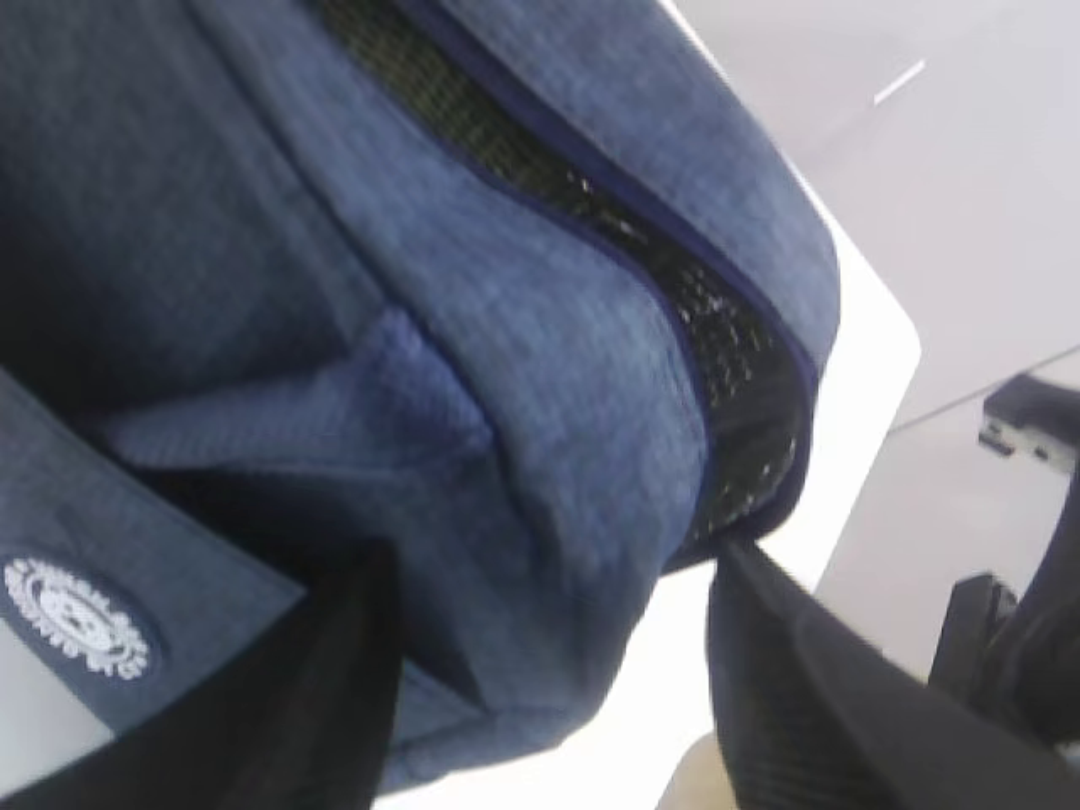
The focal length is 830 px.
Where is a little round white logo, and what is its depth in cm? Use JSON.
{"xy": [64, 608], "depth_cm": 14.1}
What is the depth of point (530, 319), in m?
0.093
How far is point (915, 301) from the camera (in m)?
1.038
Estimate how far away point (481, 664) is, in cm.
11.6
